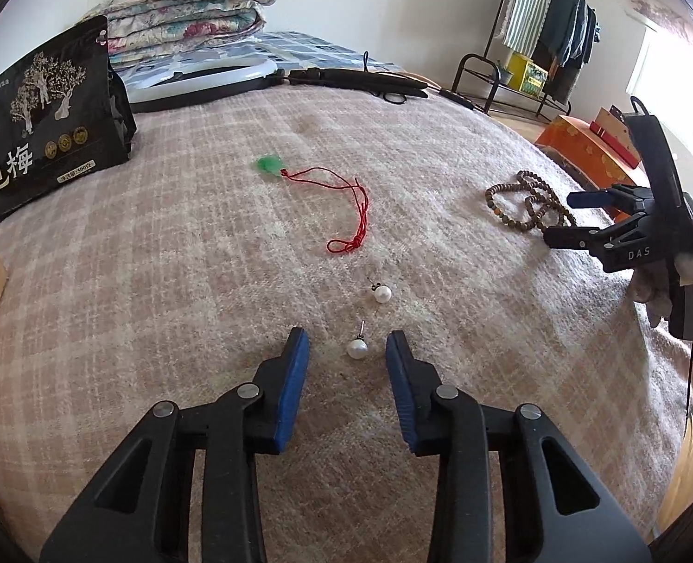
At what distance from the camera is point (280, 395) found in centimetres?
7.5

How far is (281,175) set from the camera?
0.192 metres

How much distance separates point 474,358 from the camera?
0.131m

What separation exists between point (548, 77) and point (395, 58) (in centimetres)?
135.9

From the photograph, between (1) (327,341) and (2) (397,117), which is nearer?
(1) (327,341)

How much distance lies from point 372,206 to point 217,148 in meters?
0.145

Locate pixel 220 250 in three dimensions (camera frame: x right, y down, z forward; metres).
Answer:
(-0.070, -0.016, 0.146)

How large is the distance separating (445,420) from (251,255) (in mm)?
123

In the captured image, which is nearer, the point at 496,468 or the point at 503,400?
the point at 496,468

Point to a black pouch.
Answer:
(42, 129)

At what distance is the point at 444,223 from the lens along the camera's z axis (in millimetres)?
188

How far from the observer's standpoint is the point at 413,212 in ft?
0.620

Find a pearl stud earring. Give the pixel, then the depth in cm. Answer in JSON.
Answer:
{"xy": [357, 347], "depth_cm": 12.4}

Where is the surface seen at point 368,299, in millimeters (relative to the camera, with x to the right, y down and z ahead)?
(11, 9, 143)

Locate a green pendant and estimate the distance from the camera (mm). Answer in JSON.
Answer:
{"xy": [270, 165], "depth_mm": 200}

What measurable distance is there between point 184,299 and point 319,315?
6.8 cm

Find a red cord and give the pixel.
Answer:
(357,241)

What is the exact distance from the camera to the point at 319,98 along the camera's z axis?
0.307 metres

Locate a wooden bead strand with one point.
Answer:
(524, 200)

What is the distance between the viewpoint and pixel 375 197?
193 mm

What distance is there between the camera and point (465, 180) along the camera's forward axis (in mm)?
230
